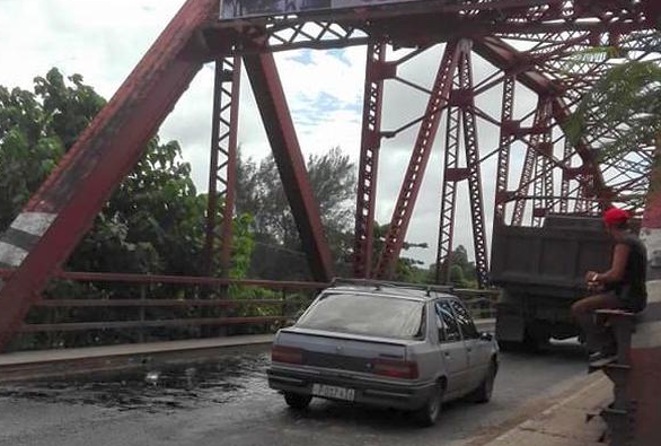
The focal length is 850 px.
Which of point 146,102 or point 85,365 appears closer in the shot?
point 85,365

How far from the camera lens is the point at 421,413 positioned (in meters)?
8.84

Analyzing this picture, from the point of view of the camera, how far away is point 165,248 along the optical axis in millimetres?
17321

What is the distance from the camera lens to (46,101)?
1710 cm

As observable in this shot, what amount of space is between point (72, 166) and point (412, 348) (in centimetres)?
738

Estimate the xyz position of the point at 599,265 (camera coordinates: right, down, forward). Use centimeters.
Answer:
(557, 89, 1778)

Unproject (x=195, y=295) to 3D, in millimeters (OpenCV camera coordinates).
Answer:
(-2705, 1449, 16913)

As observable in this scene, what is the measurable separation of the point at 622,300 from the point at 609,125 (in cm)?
289

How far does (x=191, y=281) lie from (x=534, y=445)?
886 cm

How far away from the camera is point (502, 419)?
9.99 m

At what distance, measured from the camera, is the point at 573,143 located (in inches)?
196

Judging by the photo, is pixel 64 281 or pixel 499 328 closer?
pixel 64 281

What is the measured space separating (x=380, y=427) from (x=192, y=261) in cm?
958

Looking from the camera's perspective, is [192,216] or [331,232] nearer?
[192,216]

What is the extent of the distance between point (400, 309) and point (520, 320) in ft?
32.5

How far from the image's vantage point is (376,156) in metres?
18.6

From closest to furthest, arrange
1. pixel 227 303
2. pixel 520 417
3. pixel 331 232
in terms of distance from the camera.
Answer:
1. pixel 520 417
2. pixel 227 303
3. pixel 331 232

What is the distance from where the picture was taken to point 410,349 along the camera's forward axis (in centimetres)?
858

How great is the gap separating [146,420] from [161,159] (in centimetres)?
981

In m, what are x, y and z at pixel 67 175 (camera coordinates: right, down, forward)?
(-4.22, -0.76, 13.47)

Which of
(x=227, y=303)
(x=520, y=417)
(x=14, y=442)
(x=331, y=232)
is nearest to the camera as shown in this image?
(x=14, y=442)

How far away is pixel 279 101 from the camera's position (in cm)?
1788

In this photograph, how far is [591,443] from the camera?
800cm
